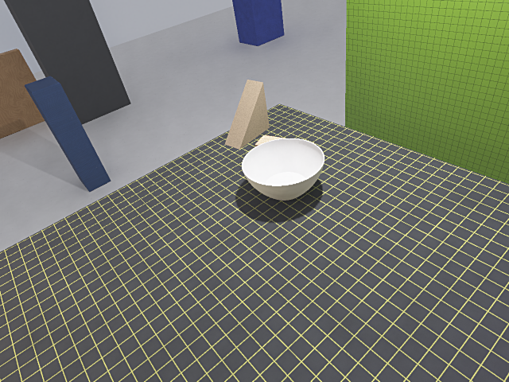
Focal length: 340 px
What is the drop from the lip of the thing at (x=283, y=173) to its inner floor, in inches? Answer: 2.5 inches.
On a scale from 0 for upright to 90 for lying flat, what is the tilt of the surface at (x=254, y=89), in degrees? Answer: 44 degrees.
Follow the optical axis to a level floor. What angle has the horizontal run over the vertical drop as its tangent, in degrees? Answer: 52 degrees.
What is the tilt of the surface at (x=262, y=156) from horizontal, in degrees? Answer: 66 degrees.
